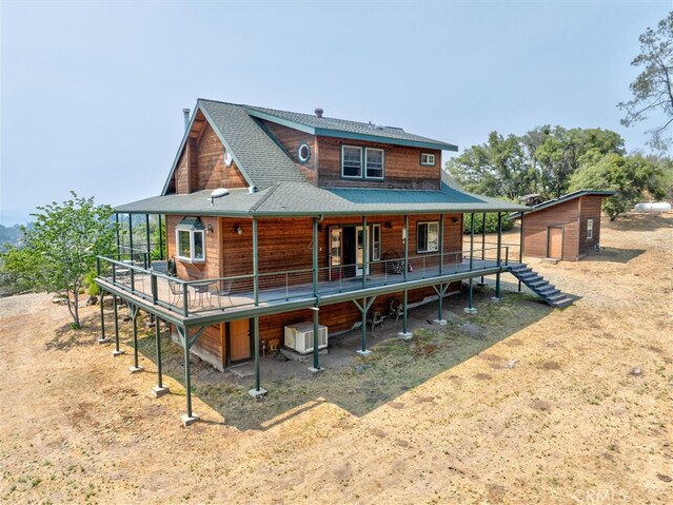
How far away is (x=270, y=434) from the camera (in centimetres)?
962

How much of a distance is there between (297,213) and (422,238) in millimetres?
8901

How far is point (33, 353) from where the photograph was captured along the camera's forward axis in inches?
646

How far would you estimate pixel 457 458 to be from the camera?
28.1 feet

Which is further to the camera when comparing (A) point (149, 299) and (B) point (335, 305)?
(B) point (335, 305)

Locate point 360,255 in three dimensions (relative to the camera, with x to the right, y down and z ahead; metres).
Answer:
(0.96, 0.12, 16.42)

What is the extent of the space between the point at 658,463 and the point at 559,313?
10.3m

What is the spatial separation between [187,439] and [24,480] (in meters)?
3.12

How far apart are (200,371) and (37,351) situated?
8.22m

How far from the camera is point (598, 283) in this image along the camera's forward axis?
74.7ft

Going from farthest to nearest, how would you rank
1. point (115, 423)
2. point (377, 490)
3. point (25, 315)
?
point (25, 315)
point (115, 423)
point (377, 490)

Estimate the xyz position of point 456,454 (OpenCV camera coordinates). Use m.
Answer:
(2.50, 4.20, 8.68)

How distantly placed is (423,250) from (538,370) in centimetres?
752

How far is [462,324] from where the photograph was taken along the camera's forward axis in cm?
1699

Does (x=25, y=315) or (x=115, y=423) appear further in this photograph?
(x=25, y=315)

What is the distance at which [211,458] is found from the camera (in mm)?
8865

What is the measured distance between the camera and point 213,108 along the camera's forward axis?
16.7m

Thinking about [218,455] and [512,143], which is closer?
[218,455]

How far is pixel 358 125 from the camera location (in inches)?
830

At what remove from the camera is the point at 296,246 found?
1436cm

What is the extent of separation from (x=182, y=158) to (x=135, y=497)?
1376 centimetres

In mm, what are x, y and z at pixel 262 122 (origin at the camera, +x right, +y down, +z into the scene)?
(-3200, -5630, 18104)

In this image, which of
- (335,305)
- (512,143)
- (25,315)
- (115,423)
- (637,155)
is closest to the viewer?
(115,423)
